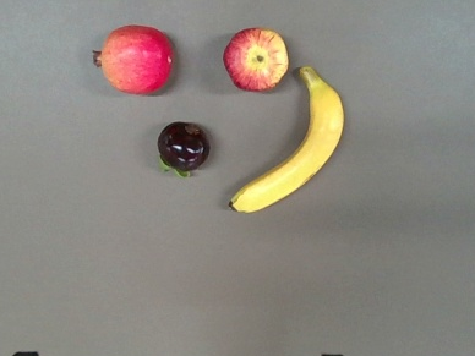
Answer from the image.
Q1. Fingers open to 3.6 centimetres. Is the red-and-yellow apple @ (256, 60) narrow enough for them?
Options: No | Yes
A1. No

Q2. What horizontal direction, left or right, takes the uniformly red round fruit @ (134, 59) to the banana in this picture?
Options: left | right
A2. right

Q3. To put the uniformly red round fruit @ (134, 59) where the red-and-yellow apple is, should it go right or left in the photo?
Options: right | left
A3. right

Q4. From what you can see, is the uniformly red round fruit @ (134, 59) too wide to fit between fingers opened to 10 centimetres?
Options: No | Yes
A4. No

Q5. Within the camera frame, is the banana situated up or down from the red-and-yellow apple?
Options: down | up
A5. down

